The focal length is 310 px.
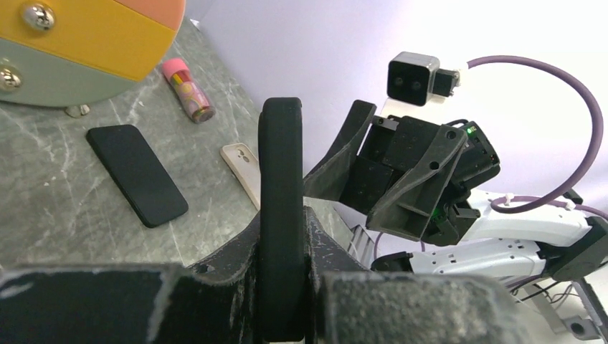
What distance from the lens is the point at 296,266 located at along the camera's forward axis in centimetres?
8.1

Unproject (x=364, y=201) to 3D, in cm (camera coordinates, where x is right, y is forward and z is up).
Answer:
(5.8, 29.1, -2.5)

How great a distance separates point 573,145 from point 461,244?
0.373 m

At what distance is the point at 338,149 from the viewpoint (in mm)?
268

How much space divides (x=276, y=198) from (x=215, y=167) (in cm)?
47.3

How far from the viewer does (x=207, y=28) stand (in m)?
0.843

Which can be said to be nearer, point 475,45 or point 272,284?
point 272,284

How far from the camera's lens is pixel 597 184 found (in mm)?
679

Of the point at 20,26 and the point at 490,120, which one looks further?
the point at 490,120

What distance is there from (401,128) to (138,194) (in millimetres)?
318

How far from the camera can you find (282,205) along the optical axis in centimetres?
8.4

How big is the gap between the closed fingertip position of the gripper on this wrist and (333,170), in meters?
0.121

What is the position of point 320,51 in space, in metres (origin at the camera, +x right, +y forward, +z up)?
(0.043, 0.757, 0.301)

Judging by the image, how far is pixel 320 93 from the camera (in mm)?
785

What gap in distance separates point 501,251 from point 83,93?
0.609 metres

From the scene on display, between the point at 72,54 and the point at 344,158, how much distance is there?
28.2 cm

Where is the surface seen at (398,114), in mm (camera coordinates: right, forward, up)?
(94, 306, 59)

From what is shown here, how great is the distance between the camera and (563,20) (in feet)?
1.977

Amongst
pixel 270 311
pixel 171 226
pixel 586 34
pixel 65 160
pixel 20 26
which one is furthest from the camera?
pixel 586 34

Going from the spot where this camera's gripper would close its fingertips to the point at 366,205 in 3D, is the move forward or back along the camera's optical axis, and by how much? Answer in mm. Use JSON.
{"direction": "forward", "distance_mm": 140}

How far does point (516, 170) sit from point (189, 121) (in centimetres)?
69.7

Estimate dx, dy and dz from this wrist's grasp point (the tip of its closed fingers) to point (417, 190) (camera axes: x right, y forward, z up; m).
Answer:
(0.100, 0.104, 0.004)

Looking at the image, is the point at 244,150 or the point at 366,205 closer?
the point at 366,205

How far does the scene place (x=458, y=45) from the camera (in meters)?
0.658

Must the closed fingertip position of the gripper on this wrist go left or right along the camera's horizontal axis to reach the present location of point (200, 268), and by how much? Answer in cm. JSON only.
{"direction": "left", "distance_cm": 1.9}

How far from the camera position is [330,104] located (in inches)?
30.89

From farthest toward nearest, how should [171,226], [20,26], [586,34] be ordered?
1. [586,34]
2. [171,226]
3. [20,26]
